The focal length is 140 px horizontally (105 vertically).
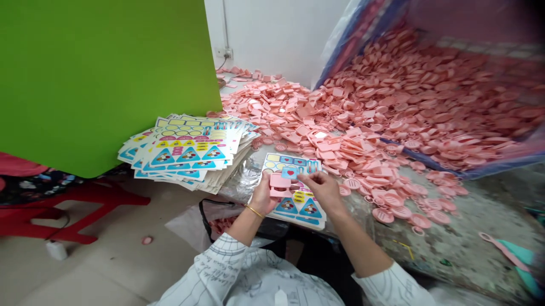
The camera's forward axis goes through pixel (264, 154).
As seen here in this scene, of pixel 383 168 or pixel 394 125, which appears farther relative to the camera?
pixel 394 125

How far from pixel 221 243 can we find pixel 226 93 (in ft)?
3.341

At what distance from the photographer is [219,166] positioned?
35.5 centimetres

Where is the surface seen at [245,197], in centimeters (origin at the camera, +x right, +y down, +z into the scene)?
(-5.6, 16.9, 40.1)

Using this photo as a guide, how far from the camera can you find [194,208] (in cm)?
52.5

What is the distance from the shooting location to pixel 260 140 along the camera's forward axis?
568mm

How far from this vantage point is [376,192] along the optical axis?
0.429 meters

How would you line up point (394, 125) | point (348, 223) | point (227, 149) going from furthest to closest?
point (394, 125) → point (227, 149) → point (348, 223)

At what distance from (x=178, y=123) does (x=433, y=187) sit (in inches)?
39.26

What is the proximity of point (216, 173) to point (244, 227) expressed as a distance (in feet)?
0.631

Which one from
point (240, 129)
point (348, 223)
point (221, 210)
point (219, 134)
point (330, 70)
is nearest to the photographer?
point (348, 223)

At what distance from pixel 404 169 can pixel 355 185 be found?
1.029 ft

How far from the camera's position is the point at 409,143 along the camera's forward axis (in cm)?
60.5

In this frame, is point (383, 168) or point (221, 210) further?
point (221, 210)

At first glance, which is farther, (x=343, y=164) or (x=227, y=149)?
(x=343, y=164)

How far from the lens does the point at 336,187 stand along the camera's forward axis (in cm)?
29.6

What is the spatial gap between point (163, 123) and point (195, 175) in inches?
11.46

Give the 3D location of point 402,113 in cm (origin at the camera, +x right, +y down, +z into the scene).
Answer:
(65.9, -26.5, 64.7)

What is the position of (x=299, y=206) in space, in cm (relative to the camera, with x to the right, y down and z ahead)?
(10.0, 19.3, 38.4)

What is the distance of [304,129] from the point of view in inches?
23.80

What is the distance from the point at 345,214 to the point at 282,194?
0.452 feet

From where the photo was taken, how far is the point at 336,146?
54.9 centimetres

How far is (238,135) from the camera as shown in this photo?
1.491 ft
